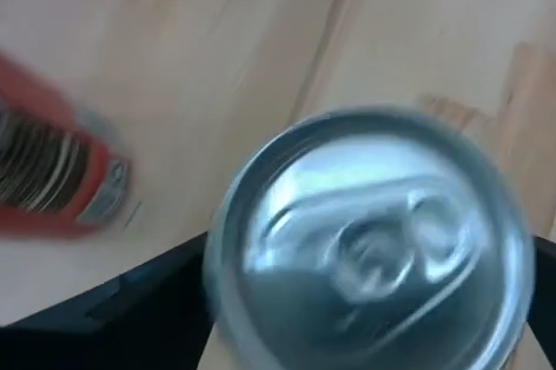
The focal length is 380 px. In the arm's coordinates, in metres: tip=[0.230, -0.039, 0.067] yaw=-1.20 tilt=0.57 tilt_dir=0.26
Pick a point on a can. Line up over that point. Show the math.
Can: pixel (370, 253)
Spot straight below the gripper: (368, 245)
Offset right in the picture: about -0.003 m
Offset up in the picture: about -0.003 m
Picture right, in the arm's axes = (cos(yaw), sin(yaw)) = (cos(-1.20), sin(-1.20)) = (0.362, -0.932)
Picture up, in the arm's axes = (-sin(yaw), cos(yaw)) = (0.932, 0.362)
Move = offset right * picture right + offset up * picture up = -0.003 * (0.362, -0.932) + (-0.003) * (0.932, 0.362) = (-0.004, 0.002) m
Target = tip + move = (0.230, -0.039) + (-0.004, 0.002) = (0.226, -0.037) m
Distance to move = sqrt((-0.004)^2 + 0.002^2) = 0.004 m
Lined up to begin with (within 0.02 m)? 0.004 < 0.02, so yes
